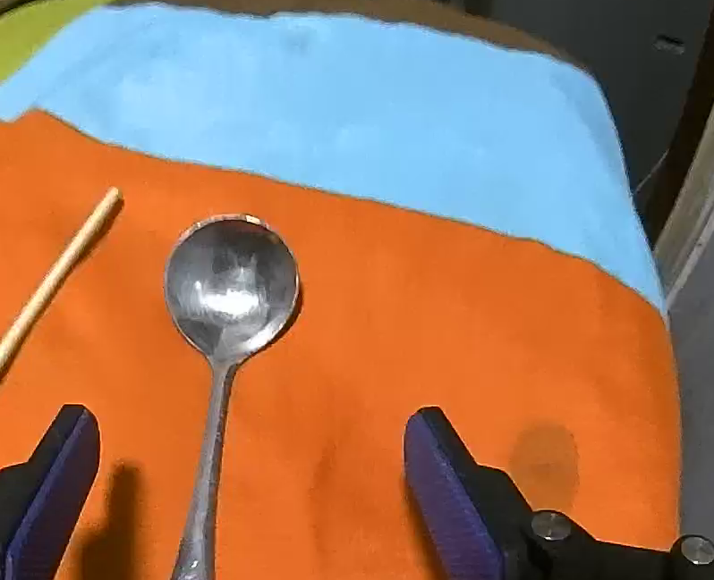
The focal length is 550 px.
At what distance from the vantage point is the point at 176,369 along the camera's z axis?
159 millimetres

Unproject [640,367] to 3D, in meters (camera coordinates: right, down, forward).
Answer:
(0.100, 0.027, 0.172)

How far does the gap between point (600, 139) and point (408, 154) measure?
115 millimetres

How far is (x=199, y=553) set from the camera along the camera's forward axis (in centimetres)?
12.0

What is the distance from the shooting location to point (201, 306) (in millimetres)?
167

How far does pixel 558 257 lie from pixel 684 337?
888mm

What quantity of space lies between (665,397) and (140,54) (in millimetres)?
302

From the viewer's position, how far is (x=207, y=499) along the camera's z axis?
0.131 metres

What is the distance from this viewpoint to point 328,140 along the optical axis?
0.237m

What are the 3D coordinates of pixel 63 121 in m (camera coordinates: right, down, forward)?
(-0.139, -0.082, 0.229)

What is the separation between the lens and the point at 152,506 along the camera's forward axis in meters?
0.128

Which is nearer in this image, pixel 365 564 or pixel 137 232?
pixel 365 564

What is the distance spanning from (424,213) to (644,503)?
0.429 ft

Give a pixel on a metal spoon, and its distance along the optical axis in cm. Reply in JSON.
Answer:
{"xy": [225, 352], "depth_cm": 16.4}

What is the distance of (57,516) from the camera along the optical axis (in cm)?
8.1

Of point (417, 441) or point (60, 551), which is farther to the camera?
point (417, 441)

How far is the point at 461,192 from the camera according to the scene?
0.716 ft

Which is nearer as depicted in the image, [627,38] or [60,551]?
[60,551]
